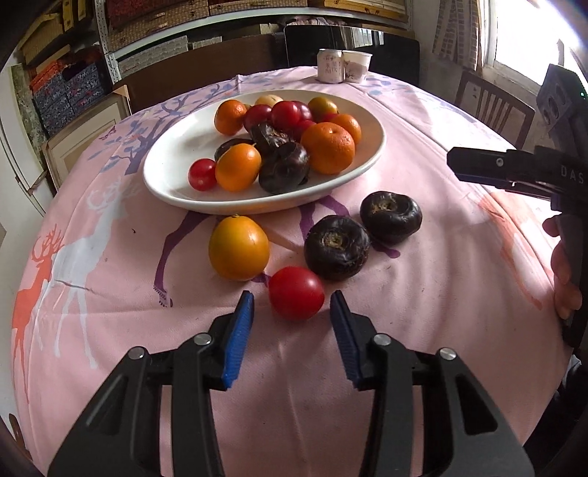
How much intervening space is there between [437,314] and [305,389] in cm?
9.0

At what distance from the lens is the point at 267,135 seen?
18.8 cm

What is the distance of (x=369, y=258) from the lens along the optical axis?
0.478 feet

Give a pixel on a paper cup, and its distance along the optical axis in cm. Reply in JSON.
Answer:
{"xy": [356, 62], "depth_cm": 39.6}

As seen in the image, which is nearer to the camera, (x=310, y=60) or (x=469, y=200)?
(x=469, y=200)

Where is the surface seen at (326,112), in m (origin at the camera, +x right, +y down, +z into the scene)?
(0.042, -0.151, 0.230)

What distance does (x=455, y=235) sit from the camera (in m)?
0.15

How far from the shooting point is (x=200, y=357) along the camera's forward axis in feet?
0.22

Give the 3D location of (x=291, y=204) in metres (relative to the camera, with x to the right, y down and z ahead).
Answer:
(0.001, -0.025, 0.150)

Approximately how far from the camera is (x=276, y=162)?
0.16m

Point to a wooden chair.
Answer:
(490, 106)

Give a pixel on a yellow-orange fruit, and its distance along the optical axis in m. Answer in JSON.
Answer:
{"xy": [239, 252], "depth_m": 0.121}

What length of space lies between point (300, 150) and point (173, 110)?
435mm

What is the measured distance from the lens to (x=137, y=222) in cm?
18.3

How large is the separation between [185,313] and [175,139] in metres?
0.22

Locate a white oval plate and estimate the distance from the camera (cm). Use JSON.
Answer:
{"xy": [172, 185], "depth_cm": 19.2}

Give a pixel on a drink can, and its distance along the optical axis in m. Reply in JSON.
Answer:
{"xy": [328, 65], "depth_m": 0.405}

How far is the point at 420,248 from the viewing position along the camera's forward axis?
0.15 meters

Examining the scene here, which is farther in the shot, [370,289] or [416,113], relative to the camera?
[416,113]

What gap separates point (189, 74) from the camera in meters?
0.83

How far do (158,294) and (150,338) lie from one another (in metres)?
0.03

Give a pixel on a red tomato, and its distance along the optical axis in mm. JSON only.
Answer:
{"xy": [296, 292], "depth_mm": 109}

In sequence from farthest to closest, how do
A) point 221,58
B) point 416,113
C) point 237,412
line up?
1. point 221,58
2. point 416,113
3. point 237,412
